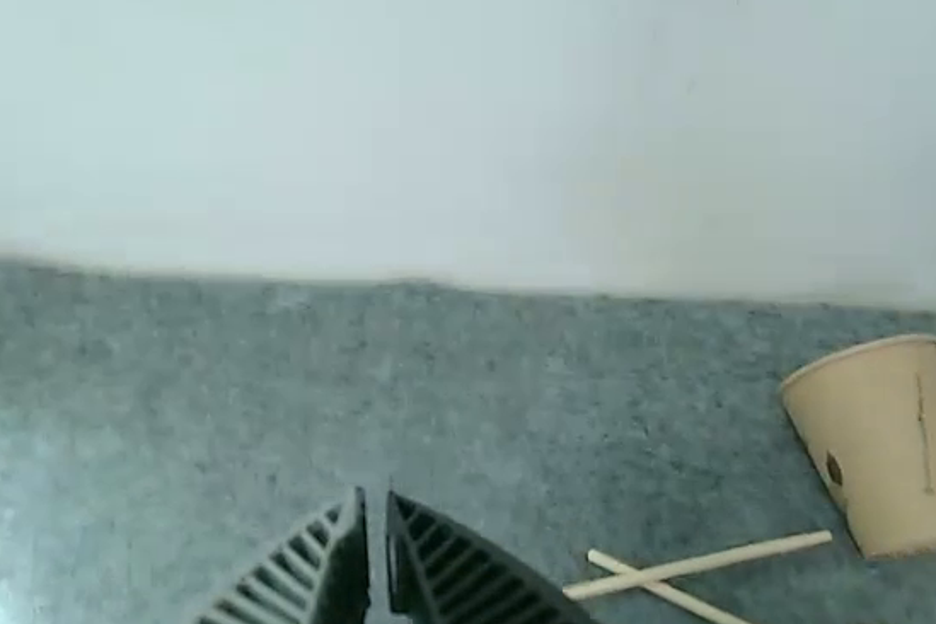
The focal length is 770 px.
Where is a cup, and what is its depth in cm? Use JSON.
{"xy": [895, 444], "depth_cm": 32.5}
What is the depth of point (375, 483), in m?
0.385
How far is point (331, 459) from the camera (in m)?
0.393
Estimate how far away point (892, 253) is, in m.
0.399
